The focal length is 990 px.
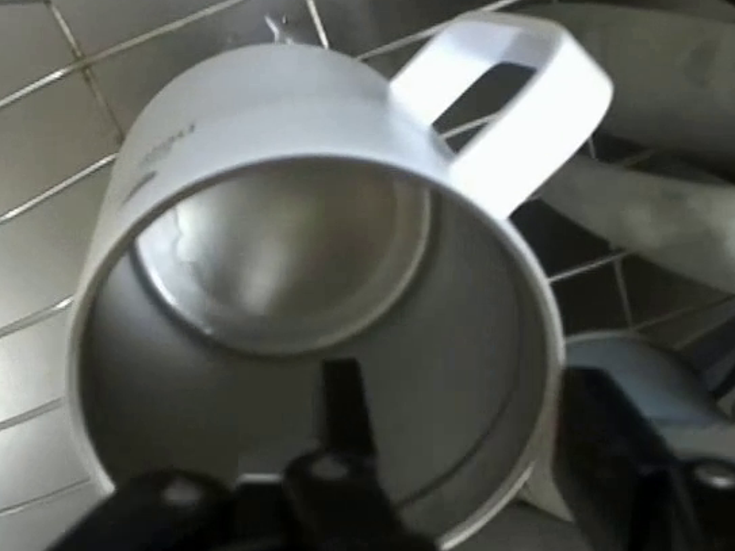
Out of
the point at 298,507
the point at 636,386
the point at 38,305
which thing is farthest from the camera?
the point at 38,305

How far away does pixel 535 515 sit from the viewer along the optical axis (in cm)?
25.7

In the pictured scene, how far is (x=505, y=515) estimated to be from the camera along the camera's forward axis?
0.861 feet

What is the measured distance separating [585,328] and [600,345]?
0.105ft

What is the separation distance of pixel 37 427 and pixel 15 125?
10.5cm

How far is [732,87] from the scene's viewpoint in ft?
0.689

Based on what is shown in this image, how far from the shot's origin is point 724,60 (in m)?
0.211

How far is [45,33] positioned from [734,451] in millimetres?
226

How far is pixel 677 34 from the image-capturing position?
0.712ft

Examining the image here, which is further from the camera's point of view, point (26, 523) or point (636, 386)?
point (26, 523)

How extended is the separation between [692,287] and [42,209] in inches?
7.98

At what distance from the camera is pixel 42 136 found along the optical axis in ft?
1.026

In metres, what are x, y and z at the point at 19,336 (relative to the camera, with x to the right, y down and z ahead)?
(-0.119, 0.021, 0.331)

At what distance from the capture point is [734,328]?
287 millimetres

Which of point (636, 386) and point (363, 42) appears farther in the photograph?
point (363, 42)

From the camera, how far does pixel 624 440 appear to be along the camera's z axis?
0.144 meters

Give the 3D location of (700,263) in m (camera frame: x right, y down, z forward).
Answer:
(0.071, -0.002, 0.222)
